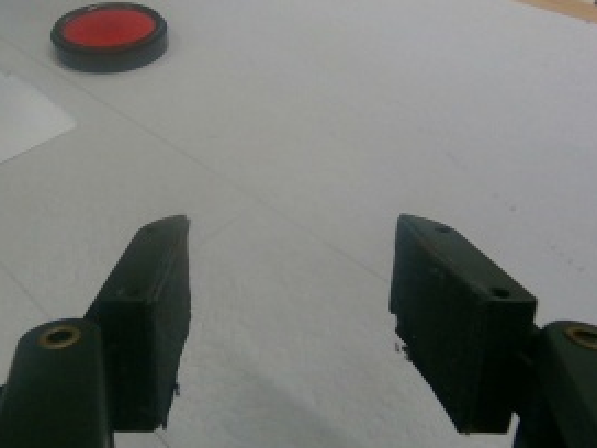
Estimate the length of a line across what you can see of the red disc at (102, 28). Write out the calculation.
Physical size ~ 5.6 cm
Opposite edges: (62, 28), (154, 28)
Apparent size = 154 - 62 = 92 px
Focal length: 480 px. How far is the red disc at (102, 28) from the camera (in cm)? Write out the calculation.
Distance from the camera = focal length * physical size / apparent size = 480 * 5.6 / 92 = 29.2 cm
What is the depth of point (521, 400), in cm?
7.2
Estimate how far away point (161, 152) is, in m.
0.223
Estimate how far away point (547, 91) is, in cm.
26.7
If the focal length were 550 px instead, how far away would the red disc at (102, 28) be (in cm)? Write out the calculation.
Distance from the camera = focal length * physical size / apparent size = 550 * 5.6 / 92 = 33.5 cm
